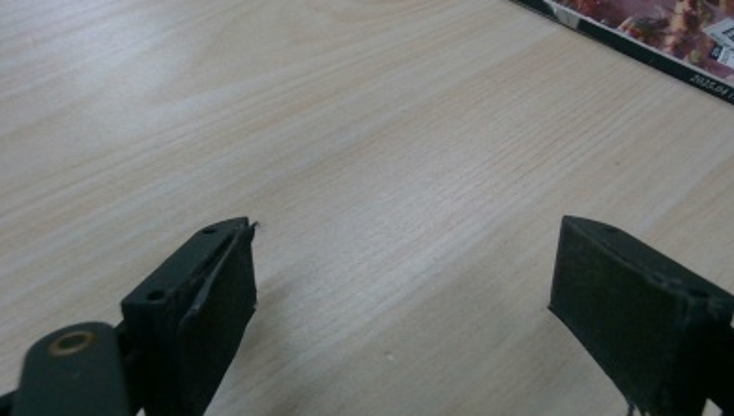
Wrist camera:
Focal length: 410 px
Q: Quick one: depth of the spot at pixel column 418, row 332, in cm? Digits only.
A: 10.9
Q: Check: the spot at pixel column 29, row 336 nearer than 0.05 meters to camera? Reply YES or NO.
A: NO
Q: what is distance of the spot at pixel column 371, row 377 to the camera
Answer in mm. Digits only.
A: 103
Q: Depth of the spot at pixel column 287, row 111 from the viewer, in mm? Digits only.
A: 144
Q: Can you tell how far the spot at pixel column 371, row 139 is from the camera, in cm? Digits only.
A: 14.0
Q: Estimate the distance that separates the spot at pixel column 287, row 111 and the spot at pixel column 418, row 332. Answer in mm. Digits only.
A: 87
